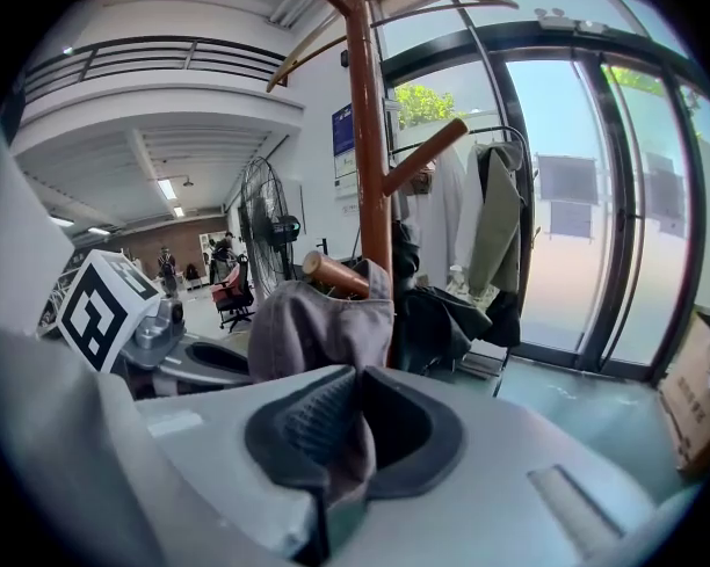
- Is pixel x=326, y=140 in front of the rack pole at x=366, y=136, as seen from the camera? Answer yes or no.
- no
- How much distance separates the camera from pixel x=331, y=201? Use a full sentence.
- Relative to the camera, pixel x=331, y=201 sits at a depth of 5.1 feet.
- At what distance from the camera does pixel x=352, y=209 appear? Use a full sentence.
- In this image, the depth of pixel x=352, y=209 is roughly 4.6 feet.
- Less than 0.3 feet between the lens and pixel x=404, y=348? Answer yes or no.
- no
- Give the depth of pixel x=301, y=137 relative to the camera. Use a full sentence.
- The depth of pixel x=301, y=137 is 5.4 feet.
